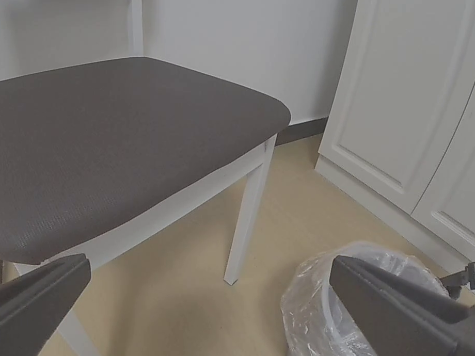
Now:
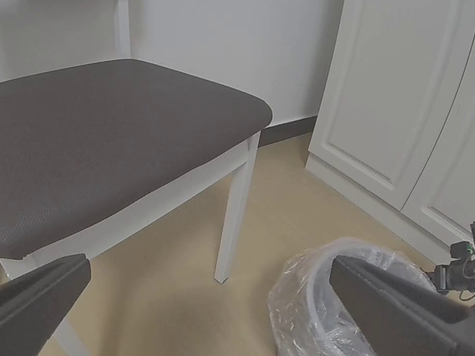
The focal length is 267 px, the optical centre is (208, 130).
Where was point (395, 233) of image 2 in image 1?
[404, 237]
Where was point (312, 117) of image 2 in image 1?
[322, 119]
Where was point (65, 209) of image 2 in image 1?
[86, 212]
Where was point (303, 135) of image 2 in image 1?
[312, 136]
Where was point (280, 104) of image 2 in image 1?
[293, 105]
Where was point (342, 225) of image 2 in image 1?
[351, 228]
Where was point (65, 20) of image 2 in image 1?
[78, 16]
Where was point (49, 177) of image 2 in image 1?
[68, 177]
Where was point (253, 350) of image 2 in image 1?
[262, 353]
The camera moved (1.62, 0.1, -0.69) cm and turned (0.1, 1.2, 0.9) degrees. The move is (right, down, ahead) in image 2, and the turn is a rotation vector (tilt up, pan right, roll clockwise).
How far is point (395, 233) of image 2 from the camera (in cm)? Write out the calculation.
Same point in image 1: (404, 237)
Lens distortion: too large to triangulate
Estimated depth ≈ 72.6 cm
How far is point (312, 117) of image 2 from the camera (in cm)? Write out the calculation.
Same point in image 1: (322, 119)
Lens distortion: too large to triangulate
Estimated depth ≈ 129.5 cm
